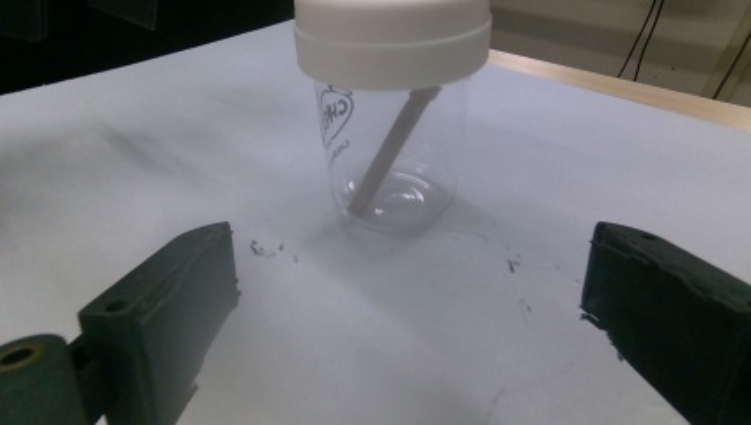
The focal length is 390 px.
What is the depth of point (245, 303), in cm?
17.5
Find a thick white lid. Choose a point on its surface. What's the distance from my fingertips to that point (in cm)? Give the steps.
Where the fingertips would meet: pixel (405, 241), depth: about 11.2 cm
Thick white lid: pixel (376, 45), depth: about 13.1 cm
Ahead = object depth - fingertip depth = 13.1 - 11.2 = 1.9 cm
Right of the fingertips: about -0.8 cm
Down from the fingertips: about -6.6 cm
Distance = sqrt(ahead^2 + right^2 + down^2) = sqrt(1.9^2 + (-0.8)^2 + (-6.6)^2) = 6.9 cm
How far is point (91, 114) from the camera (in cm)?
33.5
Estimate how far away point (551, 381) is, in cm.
14.2
